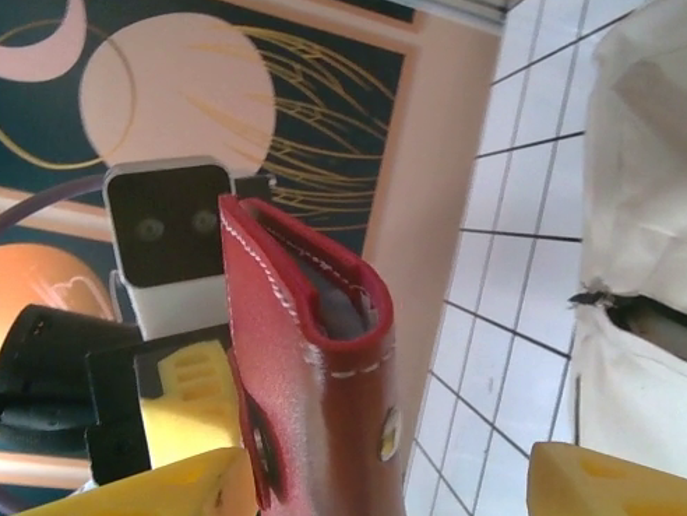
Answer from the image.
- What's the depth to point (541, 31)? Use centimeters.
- ~63 cm
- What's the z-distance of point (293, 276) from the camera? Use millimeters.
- ~77 mm
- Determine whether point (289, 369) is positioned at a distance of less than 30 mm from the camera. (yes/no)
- No
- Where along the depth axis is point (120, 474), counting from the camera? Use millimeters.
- ~191 mm
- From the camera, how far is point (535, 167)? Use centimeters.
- ~58 cm
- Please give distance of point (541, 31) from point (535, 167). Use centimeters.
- ~17 cm
